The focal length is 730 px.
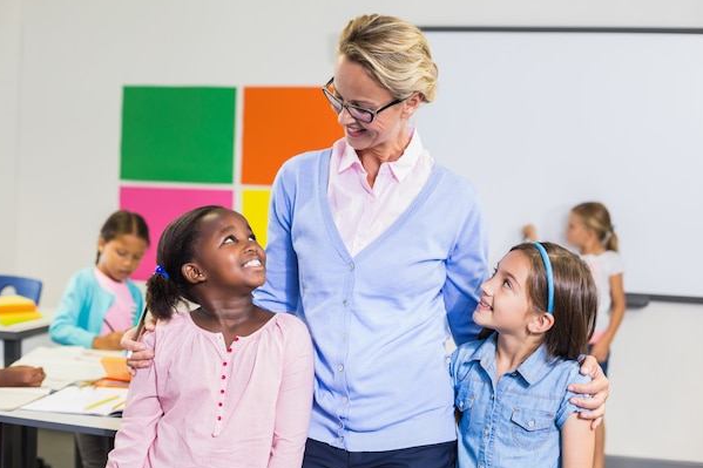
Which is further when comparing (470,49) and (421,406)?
(470,49)

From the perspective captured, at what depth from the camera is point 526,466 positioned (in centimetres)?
149

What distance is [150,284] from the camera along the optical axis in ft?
5.14

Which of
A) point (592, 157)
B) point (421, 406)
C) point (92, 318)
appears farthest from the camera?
point (592, 157)

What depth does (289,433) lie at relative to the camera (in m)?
1.41

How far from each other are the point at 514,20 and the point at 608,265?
1332 millimetres

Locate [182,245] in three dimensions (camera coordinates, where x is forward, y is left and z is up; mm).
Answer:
(1564, 363, -25)

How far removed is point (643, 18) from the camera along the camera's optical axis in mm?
3639

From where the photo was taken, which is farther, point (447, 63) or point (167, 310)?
point (447, 63)

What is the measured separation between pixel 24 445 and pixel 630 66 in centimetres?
316

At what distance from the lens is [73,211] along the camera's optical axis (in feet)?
13.9

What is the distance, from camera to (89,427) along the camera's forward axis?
180 centimetres

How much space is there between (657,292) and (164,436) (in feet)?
9.63

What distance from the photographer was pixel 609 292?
3.54m

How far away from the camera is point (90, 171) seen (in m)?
4.22

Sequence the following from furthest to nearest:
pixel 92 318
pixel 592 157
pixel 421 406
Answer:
pixel 592 157
pixel 92 318
pixel 421 406

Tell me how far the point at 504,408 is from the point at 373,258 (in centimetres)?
43

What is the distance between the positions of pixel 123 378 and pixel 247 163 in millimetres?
1983

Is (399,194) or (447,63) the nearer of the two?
(399,194)

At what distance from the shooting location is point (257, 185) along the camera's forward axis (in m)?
3.98

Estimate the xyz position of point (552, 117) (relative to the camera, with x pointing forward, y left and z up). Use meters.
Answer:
(3.71, -1.02, 0.59)

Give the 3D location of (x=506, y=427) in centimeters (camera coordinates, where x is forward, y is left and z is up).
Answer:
(151, -32, -40)

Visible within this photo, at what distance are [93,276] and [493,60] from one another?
7.26 ft
